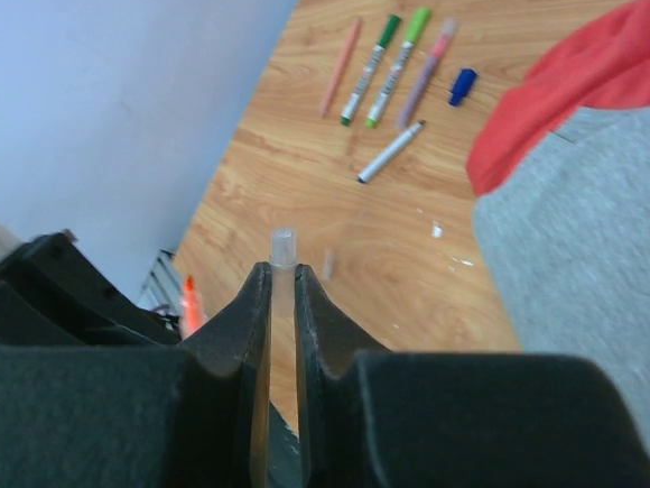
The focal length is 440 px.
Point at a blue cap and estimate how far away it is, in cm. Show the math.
Pixel: (466, 77)
Opposite edges: (453, 104), (471, 68)
Size in the image = √((471 − 453)² + (104 − 68)²) = 40 px
Actual size ≈ 3.4 cm
Distance from the camera = focal length × actual size / size in the image = 440 × 3.4 / 40 = 37.4 cm
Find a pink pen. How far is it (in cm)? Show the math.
Pixel: (449, 27)
Opposite edges: (400, 126), (453, 19)
Size in the image = √((453 − 400)² + (126 − 19)²) = 119 px
Actual size ≈ 12.1 cm
Distance from the camera = focal length × actual size / size in the image = 440 × 12.1 / 119 = 44.7 cm
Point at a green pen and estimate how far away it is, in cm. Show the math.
Pixel: (421, 16)
Opposite edges: (368, 126), (425, 8)
Size in the image = √((425 − 368)² + (126 − 8)²) = 131 px
Actual size ≈ 14.1 cm
Distance from the camera = focal length × actual size / size in the image = 440 × 14.1 / 131 = 47.4 cm
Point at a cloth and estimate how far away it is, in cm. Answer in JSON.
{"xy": [564, 232], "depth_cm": 25.1}
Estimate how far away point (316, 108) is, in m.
0.582
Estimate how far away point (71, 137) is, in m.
0.692
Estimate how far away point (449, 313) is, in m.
0.329
